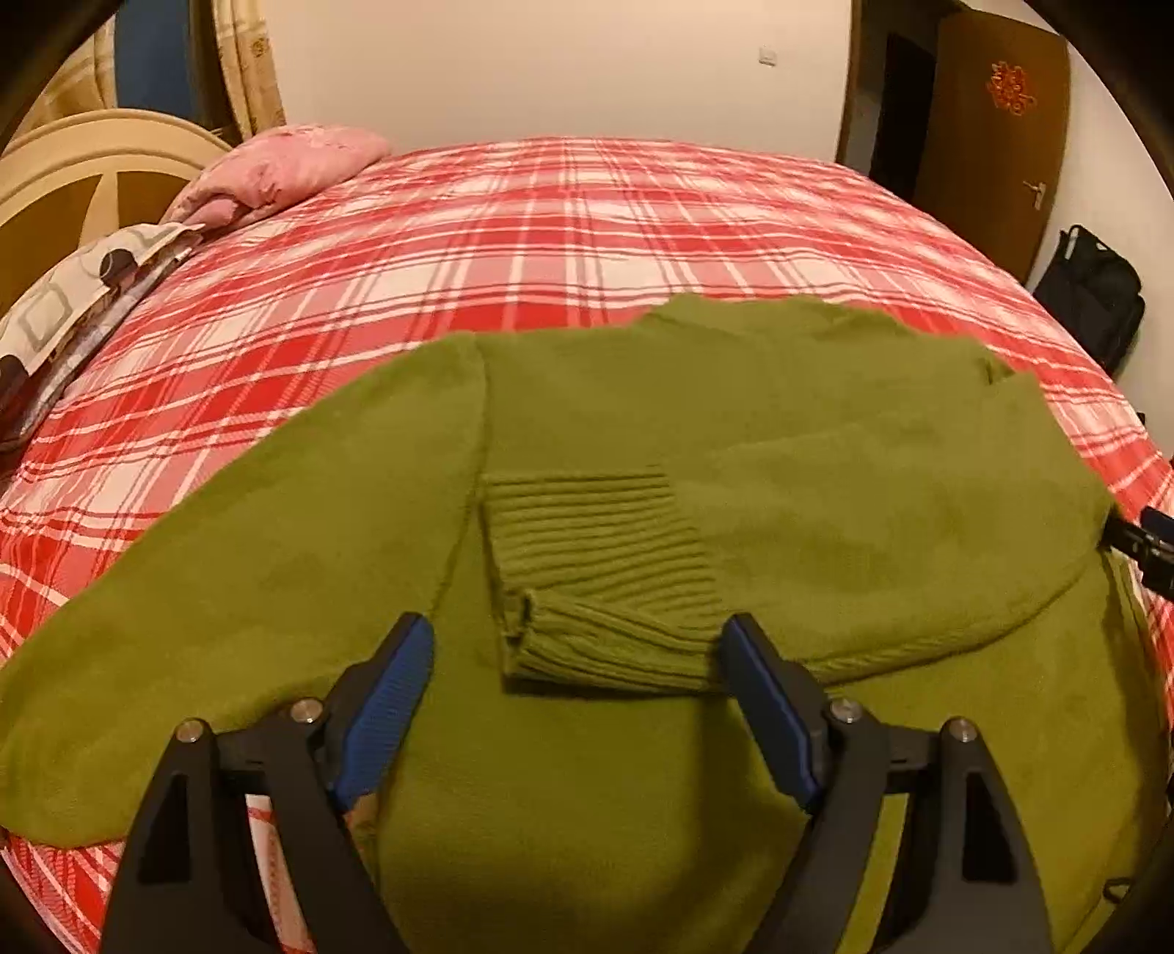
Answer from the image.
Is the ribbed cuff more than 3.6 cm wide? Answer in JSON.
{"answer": true}
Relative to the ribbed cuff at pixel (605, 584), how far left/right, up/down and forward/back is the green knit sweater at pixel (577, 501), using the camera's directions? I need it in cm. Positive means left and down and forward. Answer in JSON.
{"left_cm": 0.8, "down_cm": -2.4, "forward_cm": 2.0}
